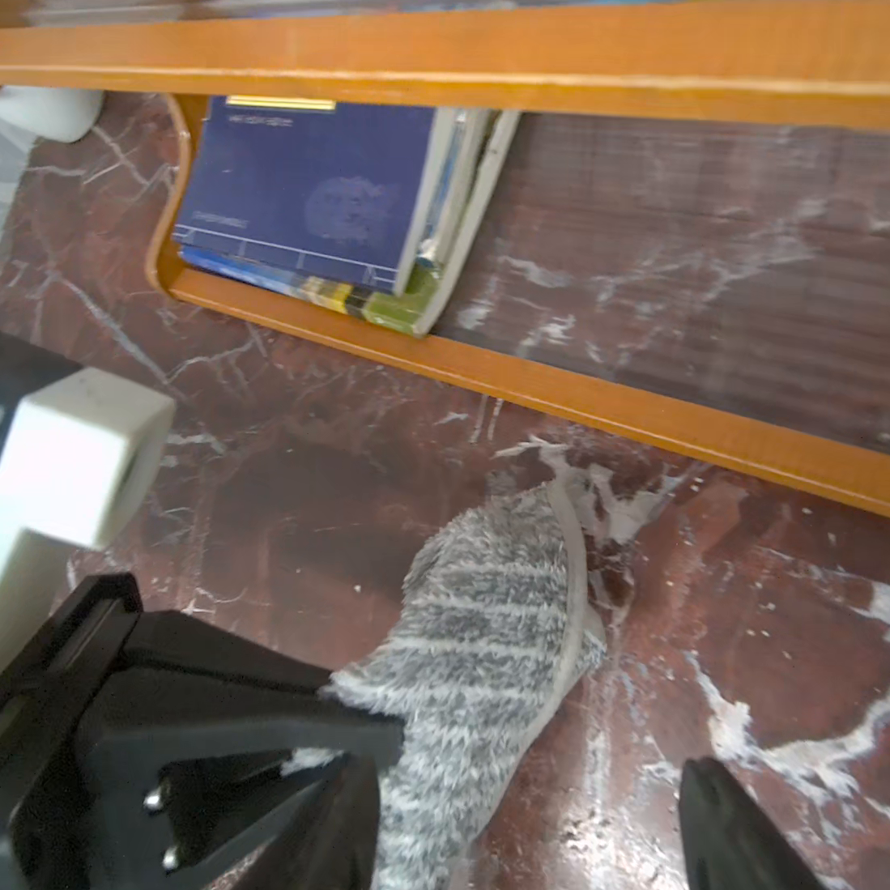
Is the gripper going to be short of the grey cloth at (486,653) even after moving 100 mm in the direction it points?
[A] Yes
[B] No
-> [B]
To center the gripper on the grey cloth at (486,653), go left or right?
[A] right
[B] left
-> [B]
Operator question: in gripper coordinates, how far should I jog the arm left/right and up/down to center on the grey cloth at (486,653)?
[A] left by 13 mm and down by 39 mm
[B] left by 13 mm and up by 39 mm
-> [A]
